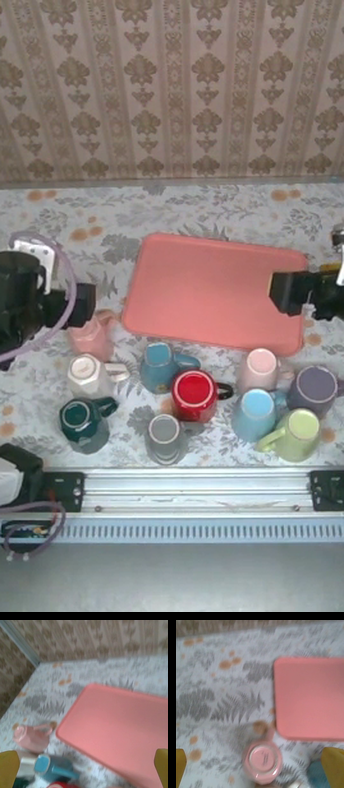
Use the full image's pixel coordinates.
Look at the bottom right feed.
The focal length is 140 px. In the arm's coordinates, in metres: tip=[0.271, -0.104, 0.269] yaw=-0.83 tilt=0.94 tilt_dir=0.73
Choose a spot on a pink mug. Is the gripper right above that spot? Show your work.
Pink mug: at (262, 759)
Going straight down, the gripper lands at: (252, 766)
Error right in the picture ≈ 0.017 m
Error up in the picture ≈ 0.011 m
Picture right, in the arm's axes = (cos(yaw), sin(yaw)) = (cos(-0.83), sin(-0.83)) = (0.675, -0.738)
Picture up, in the arm's axes = (-sin(yaw), cos(yaw)) = (0.738, 0.675)
Move = error right × picture right + error up × picture up = 0.017 × (0.675, -0.738) + 0.011 × (0.738, 0.675) = (0.020, -0.005) m
Goal = tip + move = (0.271, -0.104) + (0.020, -0.005) = (0.291, -0.109) m
Length of the move = √(0.020² + (-0.005)²) = 0.021 m
Lined up (within 0.02 m)? 0.021 ≥ 0.02, so no
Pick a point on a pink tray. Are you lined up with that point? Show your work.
Pink tray: at (319, 697)
Going straight down, the gripper lands at: (252, 766)
Error right in the picture ≈ 0.197 m
Error up in the picture ≈ 0.186 m
Picture right, in the arm's axes = (cos(yaw), sin(yaw)) = (cos(-0.83), sin(-0.83)) = (0.675, -0.738)
Picture up, in the arm's axes = (-sin(yaw), cos(yaw)) = (0.738, 0.675)
Move = error right × picture right + error up × picture up = 0.197 × (0.675, -0.738) + 0.186 × (0.738, 0.675) = (0.270, -0.020) m
Goal = tip + move = (0.271, -0.104) + (0.270, -0.020) = (0.541, -0.124) m
Length of the move = √(0.270² + (-0.020)²) = 0.271 m
Lined up (within 0.02 m)? 0.271 ≥ 0.02, so no
